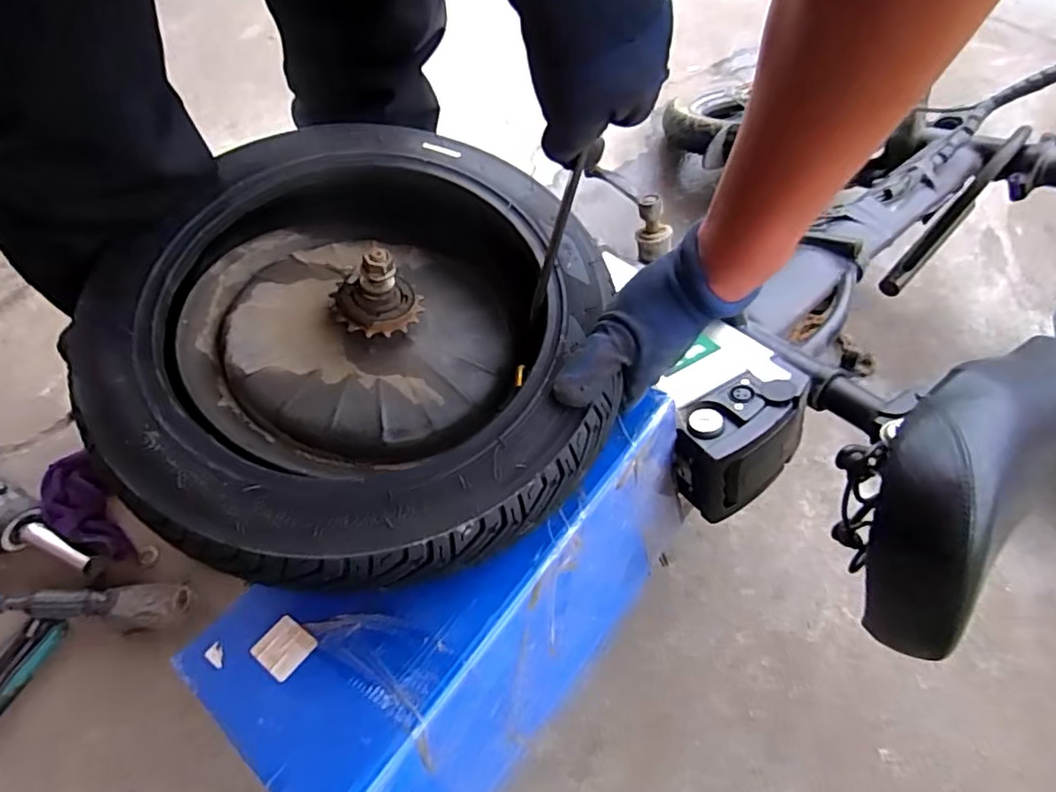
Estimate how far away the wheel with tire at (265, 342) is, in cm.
40.6
